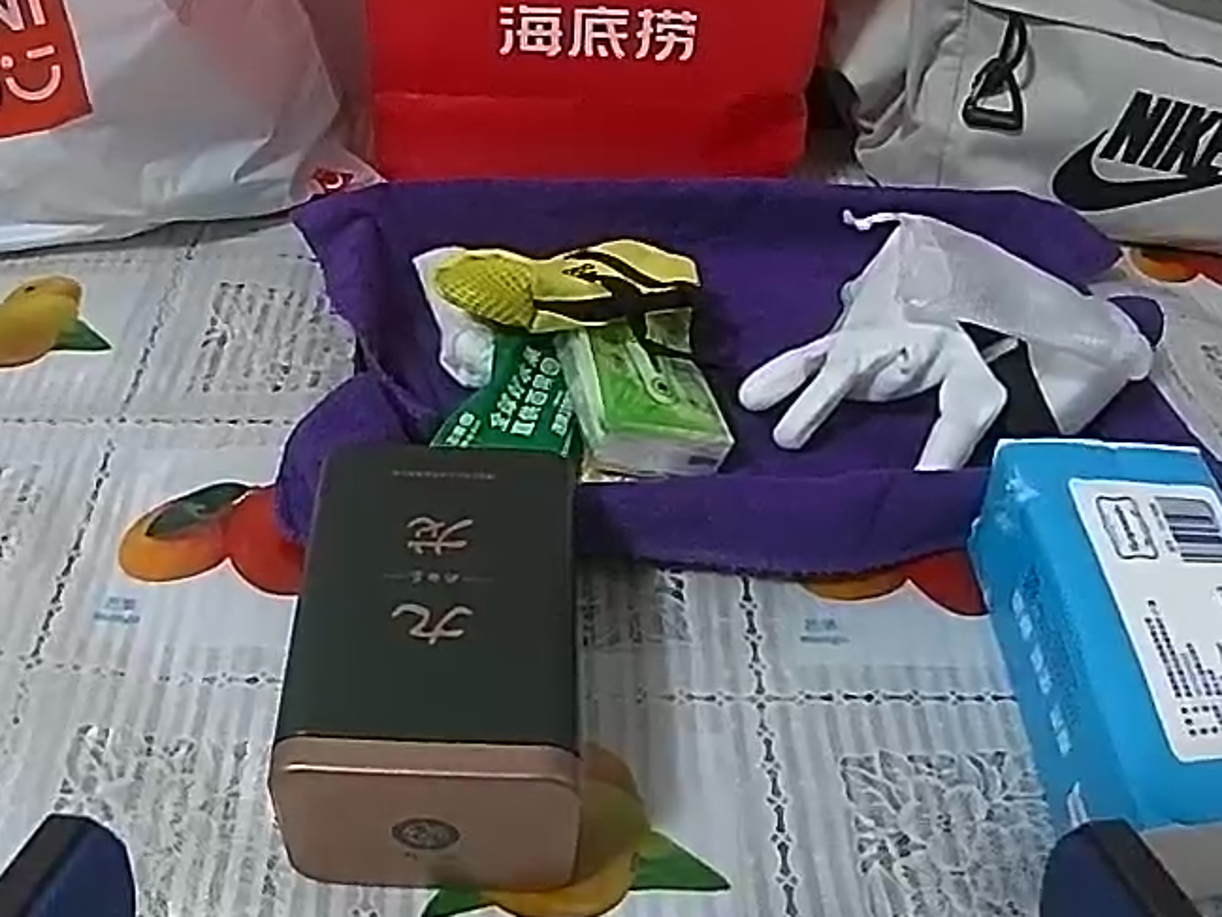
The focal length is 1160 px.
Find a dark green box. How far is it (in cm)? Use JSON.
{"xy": [428, 661], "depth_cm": 30.2}
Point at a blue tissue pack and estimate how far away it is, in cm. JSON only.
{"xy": [1162, 652], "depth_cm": 32.2}
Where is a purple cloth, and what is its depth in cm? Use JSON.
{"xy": [739, 501], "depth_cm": 38.8}
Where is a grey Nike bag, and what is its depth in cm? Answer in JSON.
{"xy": [1115, 106], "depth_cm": 54.7}
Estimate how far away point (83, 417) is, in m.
0.448
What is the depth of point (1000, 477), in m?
0.386
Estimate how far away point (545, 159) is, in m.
0.584
